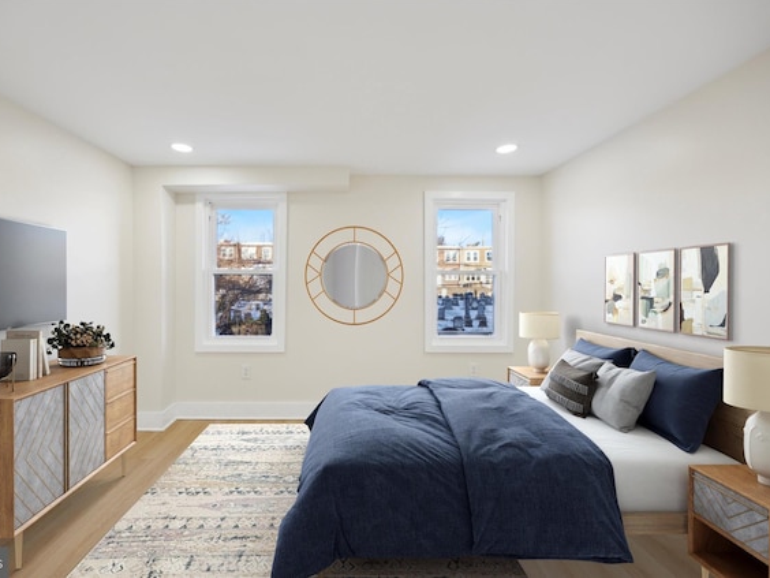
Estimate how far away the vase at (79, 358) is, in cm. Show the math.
Edges: (57, 357), (106, 357)
Physical size: about 31.5 cm
Size in the image = 106 - 57 = 49 px
Focal length: about 430 px
Depth = focal length * physical size / size in the image = 430 * 31.5 / 49 = 276.4 cm
